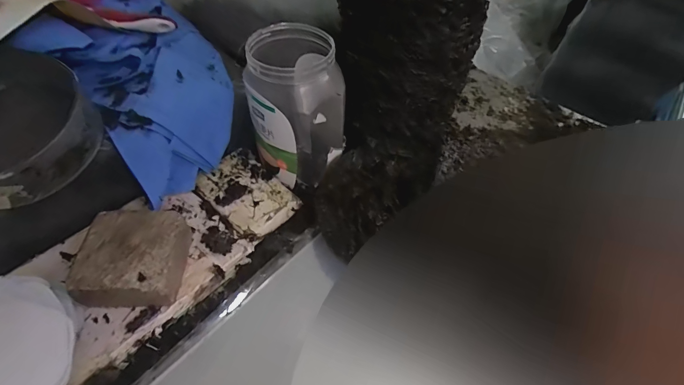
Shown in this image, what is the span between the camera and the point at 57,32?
462 millimetres

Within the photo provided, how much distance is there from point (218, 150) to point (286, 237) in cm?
16.3

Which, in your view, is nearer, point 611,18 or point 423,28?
point 423,28

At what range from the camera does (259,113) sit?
459 millimetres

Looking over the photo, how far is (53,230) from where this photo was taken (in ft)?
1.51

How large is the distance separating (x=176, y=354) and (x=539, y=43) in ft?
8.14

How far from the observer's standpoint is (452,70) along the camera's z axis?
49.3 cm

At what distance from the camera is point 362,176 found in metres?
0.45

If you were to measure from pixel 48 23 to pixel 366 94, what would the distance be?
0.41m

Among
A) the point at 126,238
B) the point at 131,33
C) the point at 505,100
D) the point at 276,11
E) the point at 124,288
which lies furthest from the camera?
the point at 505,100

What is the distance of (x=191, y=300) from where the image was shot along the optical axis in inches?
16.84

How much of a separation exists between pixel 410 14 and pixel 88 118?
39.6 cm

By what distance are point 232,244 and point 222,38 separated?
15.30 inches

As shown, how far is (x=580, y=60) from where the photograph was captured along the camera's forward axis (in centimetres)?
162.7

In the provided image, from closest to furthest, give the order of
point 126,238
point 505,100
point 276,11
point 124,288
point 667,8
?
point 124,288
point 126,238
point 276,11
point 505,100
point 667,8

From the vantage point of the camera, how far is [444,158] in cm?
41.5

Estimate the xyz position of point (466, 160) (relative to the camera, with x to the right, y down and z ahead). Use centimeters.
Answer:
(14.4, -3.7, 41.3)

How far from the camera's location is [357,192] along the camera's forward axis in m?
0.44

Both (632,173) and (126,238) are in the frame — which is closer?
(126,238)

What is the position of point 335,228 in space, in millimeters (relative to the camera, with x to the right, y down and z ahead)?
(-8, 46, 449)

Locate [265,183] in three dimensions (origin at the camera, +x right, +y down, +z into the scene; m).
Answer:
(-0.113, -0.014, 0.528)

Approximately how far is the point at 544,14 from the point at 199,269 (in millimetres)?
2406
